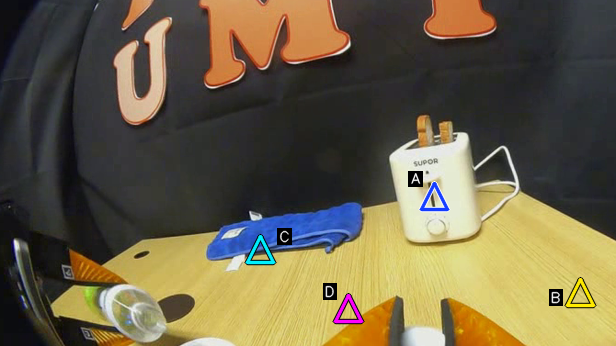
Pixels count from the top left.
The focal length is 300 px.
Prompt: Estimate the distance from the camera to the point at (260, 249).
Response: 582 mm

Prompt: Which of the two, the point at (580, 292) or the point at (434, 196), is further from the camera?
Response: the point at (434, 196)

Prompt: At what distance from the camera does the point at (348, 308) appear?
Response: 319 mm

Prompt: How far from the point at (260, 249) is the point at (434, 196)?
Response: 367 mm

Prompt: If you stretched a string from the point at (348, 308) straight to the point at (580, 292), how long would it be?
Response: 262 mm

